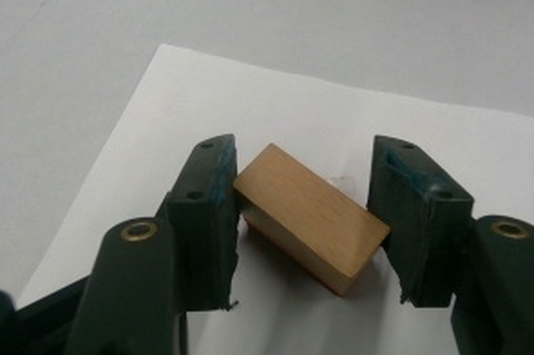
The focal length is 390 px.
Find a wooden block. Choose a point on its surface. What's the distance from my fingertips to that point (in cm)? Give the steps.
Where the fingertips would meet: pixel (301, 178), depth ~ 10.8 cm
Wooden block: pixel (310, 216), depth ~ 8.5 cm
Forward = object depth - fingertip depth = 8.5 - 10.8 = -2.3 cm
Right of the fingertips ~ 0.1 cm
Down from the fingertips ~ 0.9 cm
Total distance = sqrt(forward**2 + right**2 + down**2) = sqrt((-2.3)**2 + 0.1**2 + 0.9**2) = 2.5 cm
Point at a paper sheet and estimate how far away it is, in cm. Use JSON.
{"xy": [480, 167], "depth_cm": 11.7}
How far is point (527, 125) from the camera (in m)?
0.122
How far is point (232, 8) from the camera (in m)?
0.150
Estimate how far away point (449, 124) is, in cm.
12.4
